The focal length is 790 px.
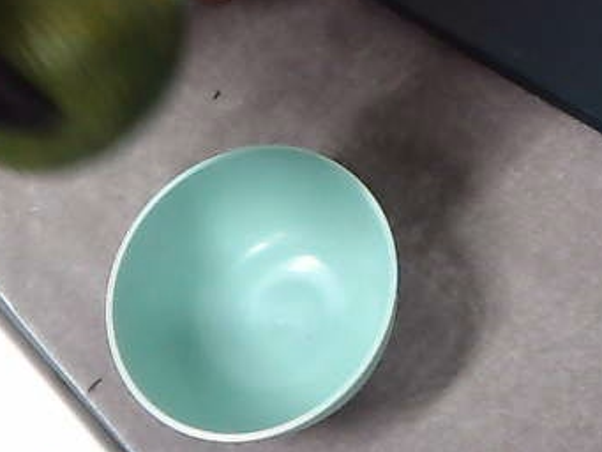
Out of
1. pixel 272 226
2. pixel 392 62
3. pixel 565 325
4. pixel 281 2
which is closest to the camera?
pixel 565 325

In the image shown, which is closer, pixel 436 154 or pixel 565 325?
pixel 565 325

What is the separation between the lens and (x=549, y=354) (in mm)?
313

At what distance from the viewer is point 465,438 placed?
0.310 m

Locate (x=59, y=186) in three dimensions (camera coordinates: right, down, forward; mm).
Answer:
(-128, -21, 421)

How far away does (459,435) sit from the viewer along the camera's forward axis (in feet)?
1.020

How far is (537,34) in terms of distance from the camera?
364 millimetres

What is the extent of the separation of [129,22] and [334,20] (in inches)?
9.96

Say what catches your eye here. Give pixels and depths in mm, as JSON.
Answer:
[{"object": "empty bowl", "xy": [253, 292], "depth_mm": 357}, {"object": "held avocado", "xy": [69, 50], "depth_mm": 161}]

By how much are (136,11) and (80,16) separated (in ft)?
0.038

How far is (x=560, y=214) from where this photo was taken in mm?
334

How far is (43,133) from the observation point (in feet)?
0.543

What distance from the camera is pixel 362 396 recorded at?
0.330 m

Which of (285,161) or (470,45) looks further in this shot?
(470,45)

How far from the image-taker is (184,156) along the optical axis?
15.90 inches

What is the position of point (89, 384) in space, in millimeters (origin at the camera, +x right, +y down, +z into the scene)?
(-101, 75, 370)

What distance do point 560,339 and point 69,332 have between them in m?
0.227

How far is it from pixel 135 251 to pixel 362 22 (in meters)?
0.164
